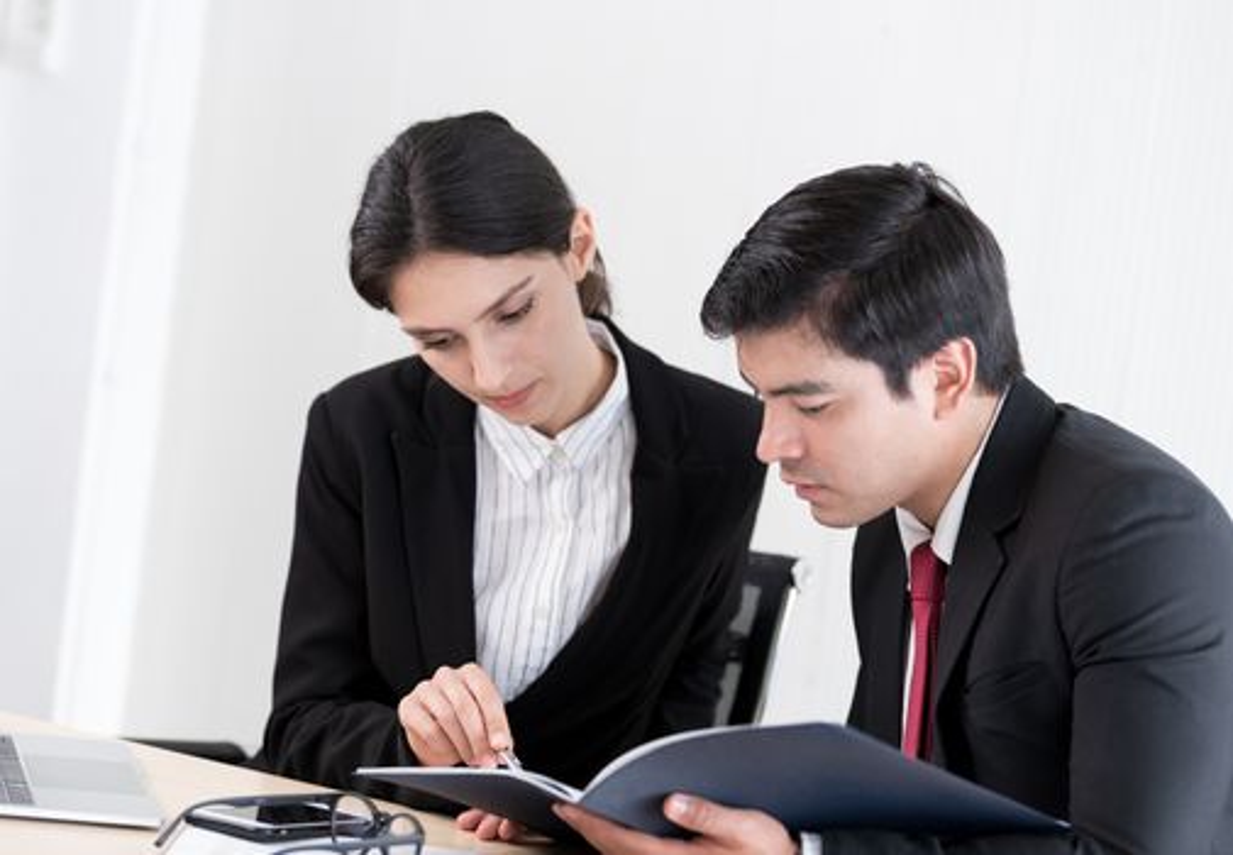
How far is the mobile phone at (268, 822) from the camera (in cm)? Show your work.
Opposite edges: (181, 822), (378, 814)
True span across the view ~ 11.2 cm
Apparent span = sqrt((378 - 181)**2 + (822 - 814)**2) = 197 px
Focal length ~ 3460 px
Distance = focal length * true span / apparent span = 3460 * 11.2 / 197 = 196.7 cm
